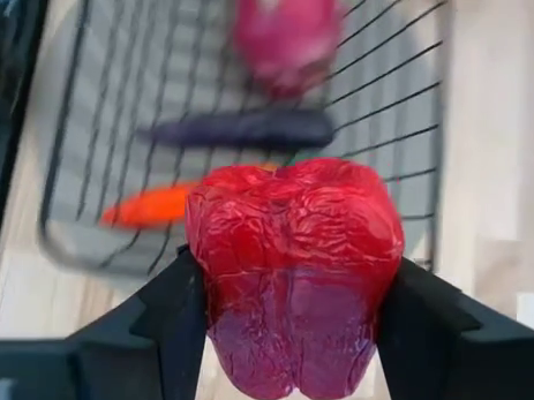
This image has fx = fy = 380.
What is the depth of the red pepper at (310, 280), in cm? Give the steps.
Physical size ≈ 4.4 cm
Endpoints: (207, 290), (395, 272)
Size in the image = √((395 − 207)² + (290 − 272)²) = 189 px
Distance from the camera = focal length × physical size ÷ size in the image = 380 × 4.4 ÷ 189 = 8.8 cm
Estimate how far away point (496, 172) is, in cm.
36.9
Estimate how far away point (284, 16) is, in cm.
25.8
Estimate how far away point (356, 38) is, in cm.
36.9
